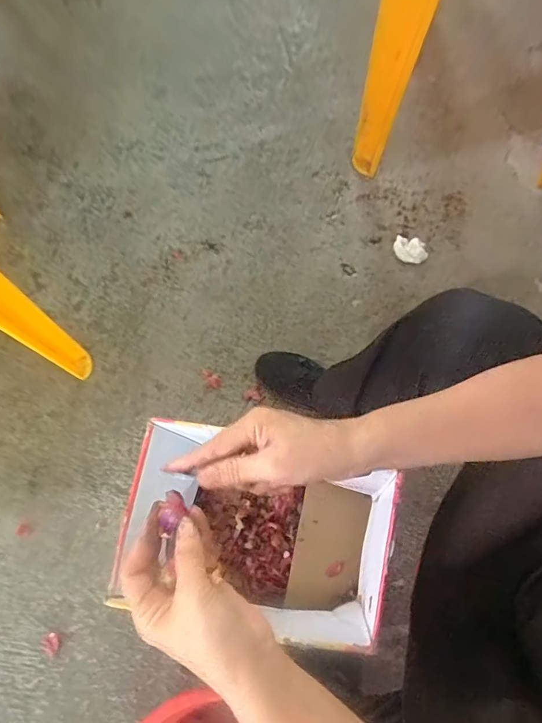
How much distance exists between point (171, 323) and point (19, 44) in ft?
2.424

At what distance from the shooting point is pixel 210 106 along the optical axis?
3.735ft

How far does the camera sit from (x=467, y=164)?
103.0 cm

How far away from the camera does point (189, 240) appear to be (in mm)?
1006

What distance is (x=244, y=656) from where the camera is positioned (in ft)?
0.858

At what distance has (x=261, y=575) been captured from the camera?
0.715 meters

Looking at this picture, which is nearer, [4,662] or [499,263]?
[4,662]

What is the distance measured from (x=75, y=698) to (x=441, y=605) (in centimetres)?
66.6

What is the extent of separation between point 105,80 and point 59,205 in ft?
1.084

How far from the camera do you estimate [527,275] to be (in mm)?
941

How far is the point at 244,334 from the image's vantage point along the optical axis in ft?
3.021

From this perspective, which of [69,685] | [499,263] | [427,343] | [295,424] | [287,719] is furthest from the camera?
[499,263]

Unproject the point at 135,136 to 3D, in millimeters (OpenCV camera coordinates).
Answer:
(-282, -440, 1109)

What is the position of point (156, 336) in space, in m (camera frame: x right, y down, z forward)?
(-0.219, -0.030, 0.931)

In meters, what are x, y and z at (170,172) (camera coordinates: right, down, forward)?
(-0.204, -0.360, 1.067)

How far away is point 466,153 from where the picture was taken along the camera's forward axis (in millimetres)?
1039

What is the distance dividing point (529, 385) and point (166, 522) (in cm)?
28.9

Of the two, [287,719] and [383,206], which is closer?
[287,719]

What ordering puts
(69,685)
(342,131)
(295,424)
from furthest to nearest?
(342,131) → (69,685) → (295,424)

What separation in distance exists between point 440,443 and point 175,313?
69.5 centimetres

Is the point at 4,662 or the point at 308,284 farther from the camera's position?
the point at 308,284

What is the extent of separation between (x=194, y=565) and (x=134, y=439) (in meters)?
0.583

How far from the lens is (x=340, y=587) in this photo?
696mm
